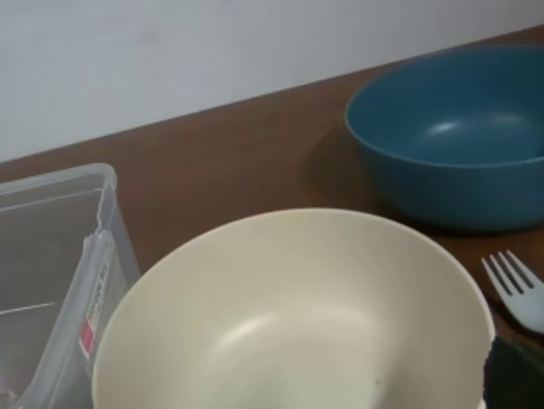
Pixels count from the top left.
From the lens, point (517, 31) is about 636 mm away.
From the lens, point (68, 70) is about 599 mm away.
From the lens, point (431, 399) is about 274 mm away.
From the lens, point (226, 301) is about 320 mm away.
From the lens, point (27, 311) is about 387 mm away.
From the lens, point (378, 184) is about 380 mm away.
